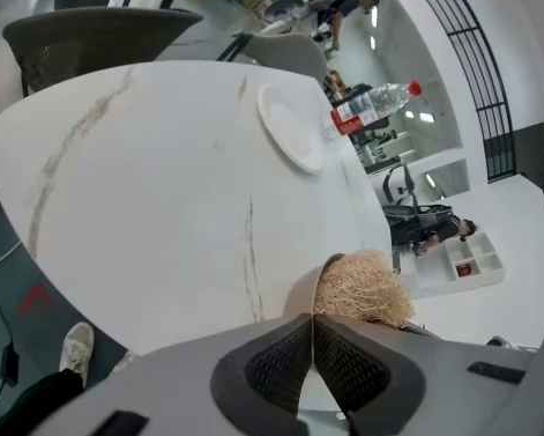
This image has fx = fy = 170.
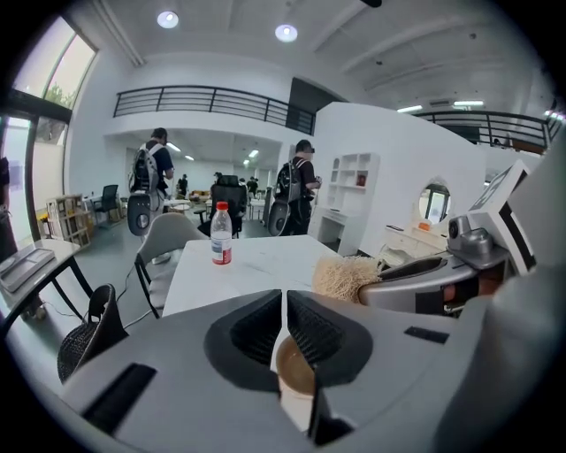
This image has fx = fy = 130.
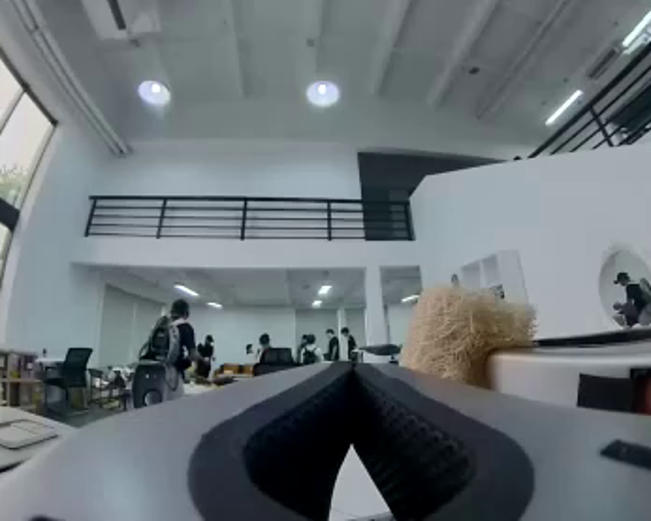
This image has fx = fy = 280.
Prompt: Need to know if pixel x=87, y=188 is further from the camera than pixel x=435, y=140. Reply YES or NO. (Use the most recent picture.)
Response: NO

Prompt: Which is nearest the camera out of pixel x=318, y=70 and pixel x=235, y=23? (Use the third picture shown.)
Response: Going with pixel x=235, y=23.

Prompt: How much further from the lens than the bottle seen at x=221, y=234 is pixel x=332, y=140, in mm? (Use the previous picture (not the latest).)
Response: Pixel x=332, y=140 is 2572 millimetres farther back.

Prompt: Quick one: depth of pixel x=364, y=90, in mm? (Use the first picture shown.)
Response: Maybe 1445 millimetres.

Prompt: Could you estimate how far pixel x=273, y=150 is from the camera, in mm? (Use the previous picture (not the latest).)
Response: 4547 millimetres from the camera.

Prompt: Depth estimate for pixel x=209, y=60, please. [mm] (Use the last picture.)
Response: 4235 millimetres.

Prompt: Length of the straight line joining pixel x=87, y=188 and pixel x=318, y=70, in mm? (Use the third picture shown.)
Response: I get 4893 millimetres.

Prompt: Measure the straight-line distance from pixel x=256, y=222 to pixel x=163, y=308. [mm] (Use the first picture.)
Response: I'd say 97 millimetres.

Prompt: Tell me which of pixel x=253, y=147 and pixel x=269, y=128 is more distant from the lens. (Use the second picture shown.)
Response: Pixel x=253, y=147 is more distant.

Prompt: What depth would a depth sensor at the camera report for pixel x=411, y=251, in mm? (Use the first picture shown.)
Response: I'd estimate 1702 millimetres.

